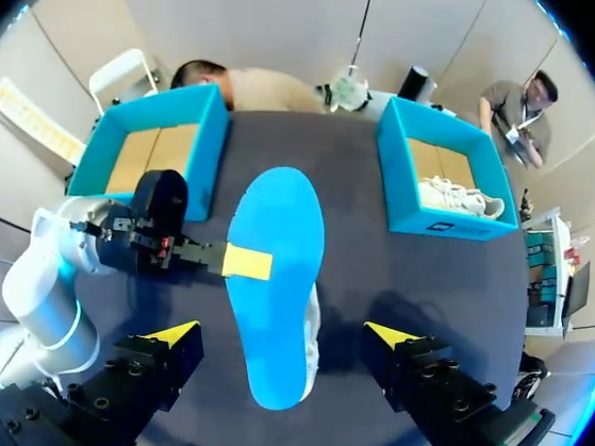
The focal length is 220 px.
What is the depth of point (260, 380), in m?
0.198
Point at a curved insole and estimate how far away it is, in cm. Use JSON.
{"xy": [278, 221], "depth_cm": 20.6}
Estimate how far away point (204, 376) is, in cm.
40.2
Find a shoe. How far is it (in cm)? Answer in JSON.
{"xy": [441, 195], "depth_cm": 40.9}
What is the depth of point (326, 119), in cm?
54.1
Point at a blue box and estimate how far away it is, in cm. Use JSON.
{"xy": [406, 120], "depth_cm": 46.3}
